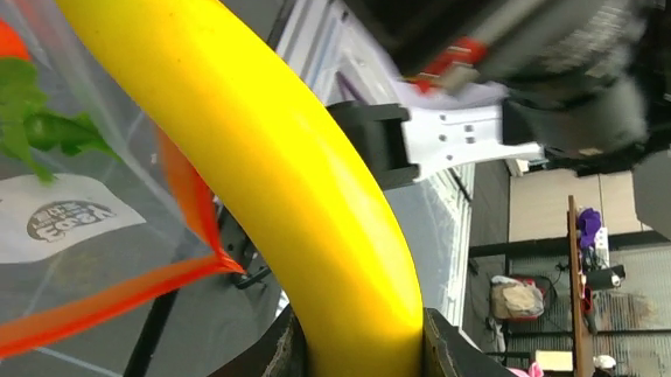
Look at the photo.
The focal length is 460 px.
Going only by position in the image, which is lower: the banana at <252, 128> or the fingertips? the fingertips
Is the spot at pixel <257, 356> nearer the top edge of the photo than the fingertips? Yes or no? no
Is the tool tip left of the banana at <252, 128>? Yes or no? no
